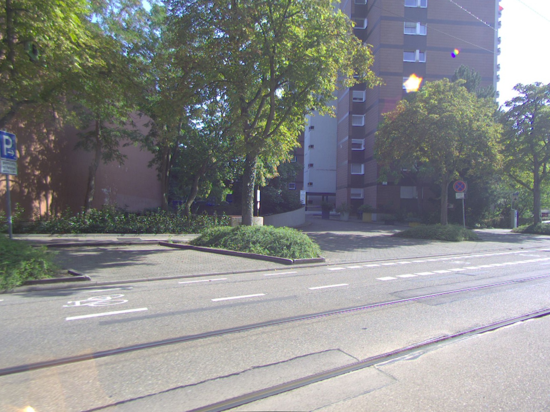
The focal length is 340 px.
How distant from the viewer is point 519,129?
2296 cm

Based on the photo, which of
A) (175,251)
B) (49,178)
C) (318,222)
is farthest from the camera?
(318,222)

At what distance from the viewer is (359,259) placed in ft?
33.9

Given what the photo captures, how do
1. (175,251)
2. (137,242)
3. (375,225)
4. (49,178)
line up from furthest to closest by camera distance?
(375,225)
(49,178)
(137,242)
(175,251)

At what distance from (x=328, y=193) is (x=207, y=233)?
133 feet

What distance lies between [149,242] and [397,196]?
28.9 metres

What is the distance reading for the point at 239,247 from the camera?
36.5 feet

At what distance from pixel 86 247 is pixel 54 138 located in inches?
420

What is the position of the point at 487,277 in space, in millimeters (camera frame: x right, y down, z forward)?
(4738, 1535, 7514)

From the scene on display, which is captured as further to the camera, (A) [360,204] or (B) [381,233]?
(A) [360,204]

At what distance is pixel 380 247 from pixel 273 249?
4.79 metres

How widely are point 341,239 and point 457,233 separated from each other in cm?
708

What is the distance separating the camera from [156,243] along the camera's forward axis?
500 inches

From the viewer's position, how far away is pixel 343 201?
3558cm

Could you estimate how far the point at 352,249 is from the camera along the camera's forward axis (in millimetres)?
12501

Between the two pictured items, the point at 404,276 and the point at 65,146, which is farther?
the point at 65,146

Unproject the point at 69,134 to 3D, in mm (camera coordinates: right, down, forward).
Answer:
(-12225, -4112, 20210)

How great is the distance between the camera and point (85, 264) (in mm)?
8309

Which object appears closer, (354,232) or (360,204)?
(354,232)

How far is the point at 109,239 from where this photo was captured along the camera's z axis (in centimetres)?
1220

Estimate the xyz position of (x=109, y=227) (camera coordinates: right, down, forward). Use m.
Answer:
(-7.37, 0.93, 15.10)

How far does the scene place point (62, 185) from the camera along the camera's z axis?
19.6 m

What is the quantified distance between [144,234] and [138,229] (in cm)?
135
